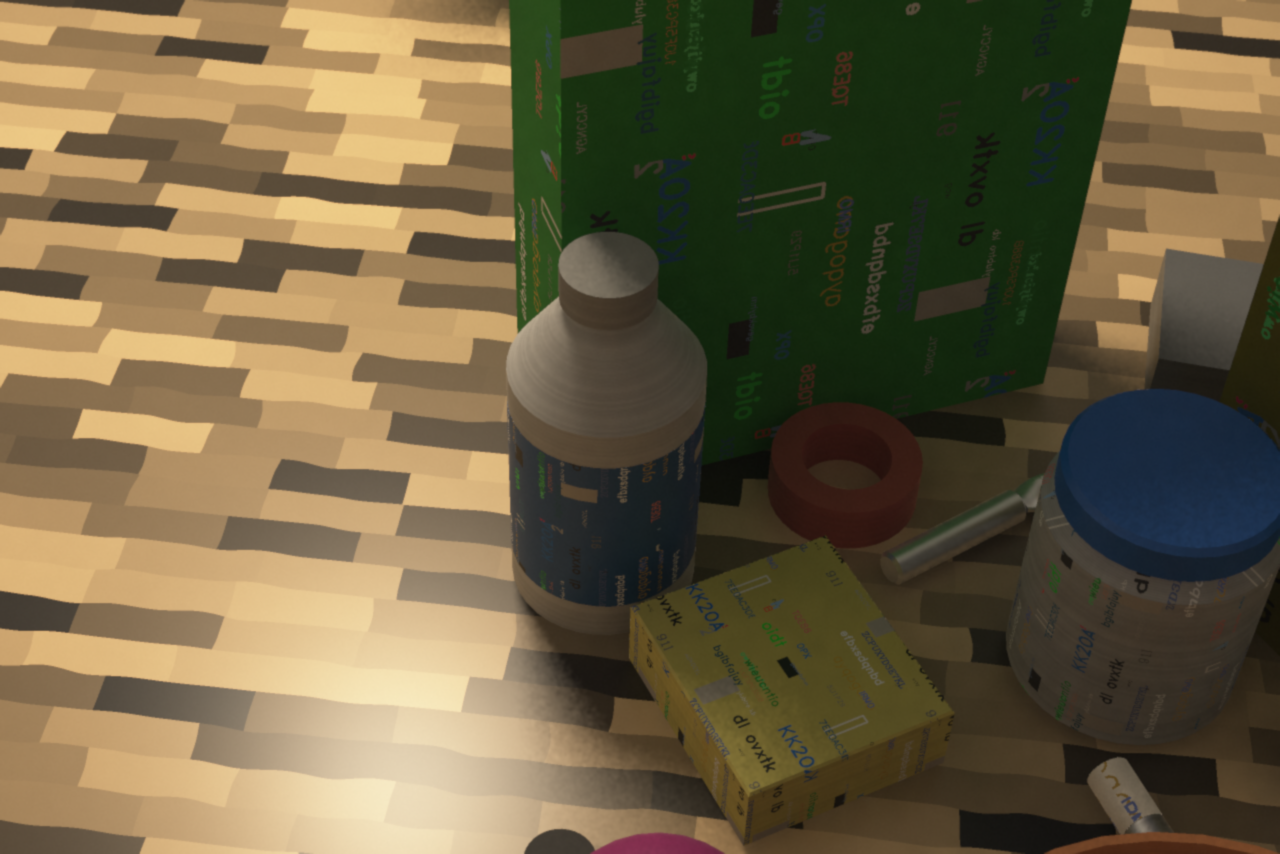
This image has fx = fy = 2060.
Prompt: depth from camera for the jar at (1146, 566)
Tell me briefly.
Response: 60.5 centimeters, roughly.

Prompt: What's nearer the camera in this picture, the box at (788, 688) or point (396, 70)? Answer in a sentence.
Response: It's the box at (788, 688).

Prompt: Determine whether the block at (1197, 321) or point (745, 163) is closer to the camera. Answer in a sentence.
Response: Point (745, 163) is in front.

